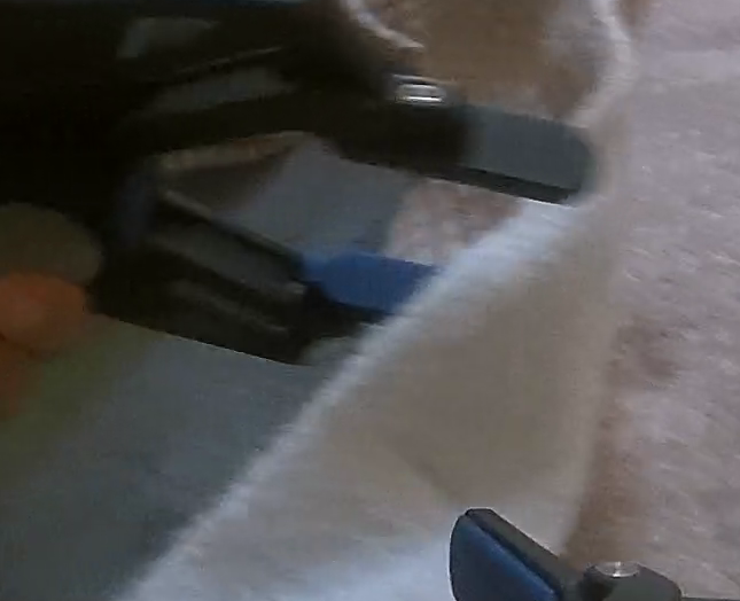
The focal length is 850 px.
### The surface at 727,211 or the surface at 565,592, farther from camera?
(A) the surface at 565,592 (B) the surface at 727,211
B

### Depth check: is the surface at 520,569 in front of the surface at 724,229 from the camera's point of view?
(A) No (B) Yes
B

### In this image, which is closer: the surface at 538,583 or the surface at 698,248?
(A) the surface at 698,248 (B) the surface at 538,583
B

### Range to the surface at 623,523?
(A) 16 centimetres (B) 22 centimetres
B

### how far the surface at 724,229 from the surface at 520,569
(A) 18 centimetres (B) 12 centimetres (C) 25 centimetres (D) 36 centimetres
A

